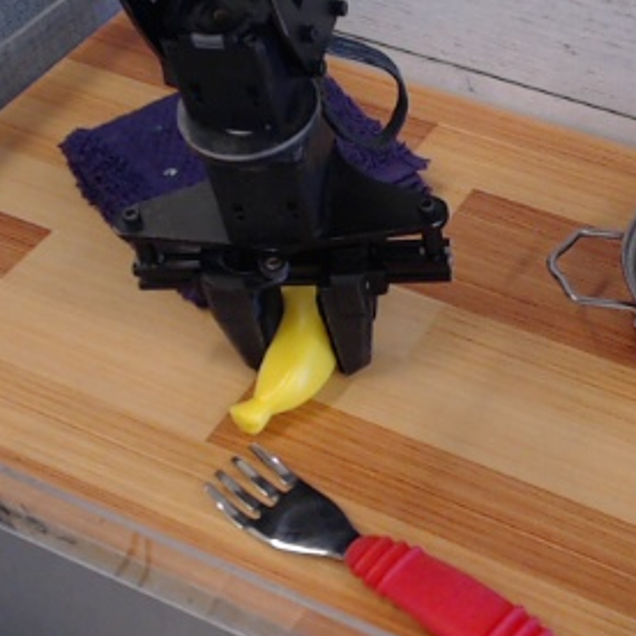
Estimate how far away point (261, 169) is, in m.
0.396
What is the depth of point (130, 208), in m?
0.434
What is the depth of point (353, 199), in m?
0.428
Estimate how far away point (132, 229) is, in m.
0.428
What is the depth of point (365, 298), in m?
0.435
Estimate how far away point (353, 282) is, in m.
0.429
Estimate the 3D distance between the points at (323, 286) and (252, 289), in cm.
2.4
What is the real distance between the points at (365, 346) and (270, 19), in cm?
12.5
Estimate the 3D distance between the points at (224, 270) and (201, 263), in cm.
0.8
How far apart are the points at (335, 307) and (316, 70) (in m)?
0.084
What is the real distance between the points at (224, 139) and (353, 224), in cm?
5.4
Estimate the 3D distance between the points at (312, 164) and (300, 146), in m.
0.015
